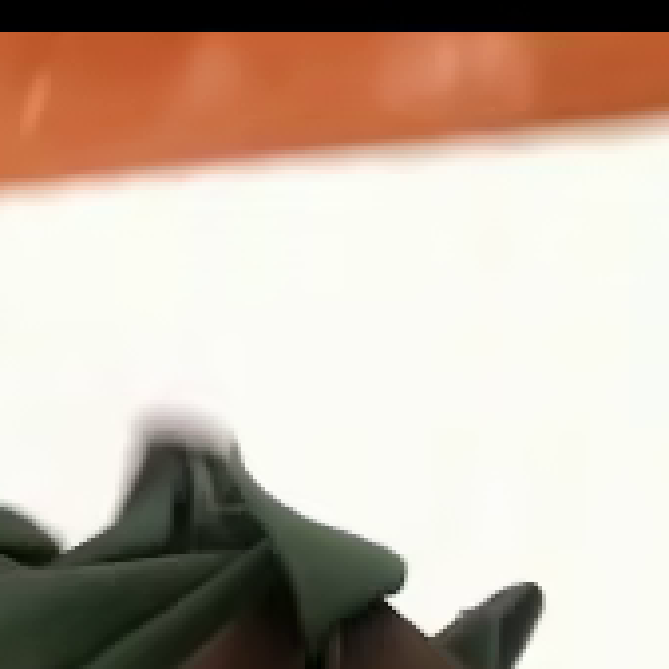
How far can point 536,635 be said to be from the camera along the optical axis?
52.2cm

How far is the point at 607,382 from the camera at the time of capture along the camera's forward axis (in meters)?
0.581

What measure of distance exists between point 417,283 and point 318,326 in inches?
3.20

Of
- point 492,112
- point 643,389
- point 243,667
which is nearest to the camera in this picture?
point 243,667

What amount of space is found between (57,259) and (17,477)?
21.7 centimetres

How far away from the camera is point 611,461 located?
0.553 m

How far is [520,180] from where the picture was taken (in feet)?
2.258

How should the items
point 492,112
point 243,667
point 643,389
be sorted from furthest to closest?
point 492,112 → point 643,389 → point 243,667

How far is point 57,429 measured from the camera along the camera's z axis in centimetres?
74.4

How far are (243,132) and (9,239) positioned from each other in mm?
261

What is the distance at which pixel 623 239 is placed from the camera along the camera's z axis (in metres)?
0.630

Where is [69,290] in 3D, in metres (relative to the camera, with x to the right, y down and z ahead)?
(-0.239, -0.039, 0.819)

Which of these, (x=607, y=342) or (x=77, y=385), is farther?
(x=77, y=385)

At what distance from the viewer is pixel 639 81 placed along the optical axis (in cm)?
67.3

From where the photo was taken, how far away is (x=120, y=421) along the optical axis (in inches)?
28.43

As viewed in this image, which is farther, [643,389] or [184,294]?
[184,294]

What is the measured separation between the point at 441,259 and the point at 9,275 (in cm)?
42.7

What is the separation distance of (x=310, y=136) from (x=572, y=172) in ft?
0.757

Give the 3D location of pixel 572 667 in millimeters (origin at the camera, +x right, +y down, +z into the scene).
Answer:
(135, 189, 505)

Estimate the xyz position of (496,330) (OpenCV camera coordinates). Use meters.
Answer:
(0.111, -0.002, 0.630)

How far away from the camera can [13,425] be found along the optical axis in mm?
766

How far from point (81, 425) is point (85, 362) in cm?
6.1

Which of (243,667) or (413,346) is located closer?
(243,667)
